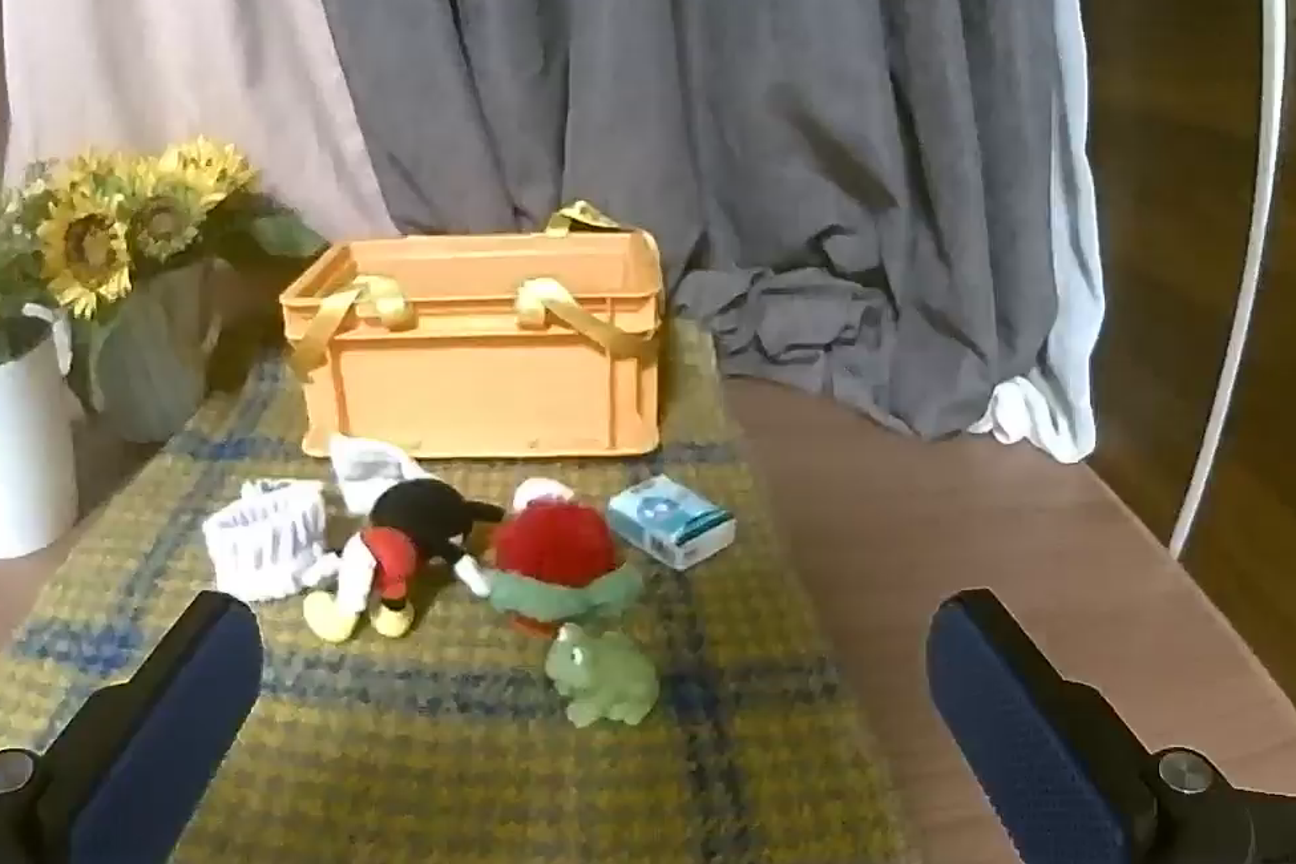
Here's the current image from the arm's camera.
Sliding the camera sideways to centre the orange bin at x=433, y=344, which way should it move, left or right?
Left.
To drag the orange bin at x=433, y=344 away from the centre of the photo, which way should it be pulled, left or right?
Left.
